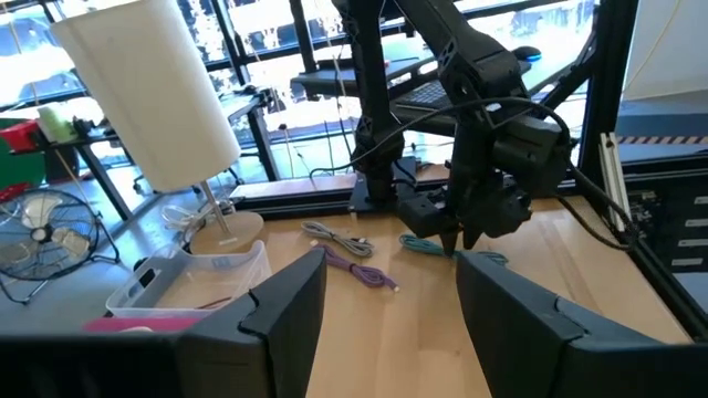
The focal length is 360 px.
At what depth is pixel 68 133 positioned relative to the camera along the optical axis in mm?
2089

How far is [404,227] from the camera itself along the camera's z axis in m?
0.638

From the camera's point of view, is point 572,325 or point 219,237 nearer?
point 572,325

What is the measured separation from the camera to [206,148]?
53.7 cm

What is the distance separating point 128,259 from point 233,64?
1930 mm

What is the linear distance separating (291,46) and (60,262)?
2395mm

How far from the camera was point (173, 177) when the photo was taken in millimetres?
534

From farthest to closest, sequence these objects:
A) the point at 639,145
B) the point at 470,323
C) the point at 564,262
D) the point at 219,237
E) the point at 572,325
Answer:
the point at 639,145 > the point at 219,237 > the point at 564,262 > the point at 470,323 > the point at 572,325

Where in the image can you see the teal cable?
(426,245)

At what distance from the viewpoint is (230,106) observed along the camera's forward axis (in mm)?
1957

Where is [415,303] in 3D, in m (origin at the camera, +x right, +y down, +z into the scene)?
(0.079, 0.137, 0.483)

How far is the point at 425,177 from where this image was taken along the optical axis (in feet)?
2.467

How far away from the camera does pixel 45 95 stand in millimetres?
2895

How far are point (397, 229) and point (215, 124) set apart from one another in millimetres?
345

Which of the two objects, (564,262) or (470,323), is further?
(564,262)

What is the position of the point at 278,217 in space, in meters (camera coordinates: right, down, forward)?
(-0.162, 0.031, 0.736)

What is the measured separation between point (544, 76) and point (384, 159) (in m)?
0.655

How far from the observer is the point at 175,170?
0.529 metres
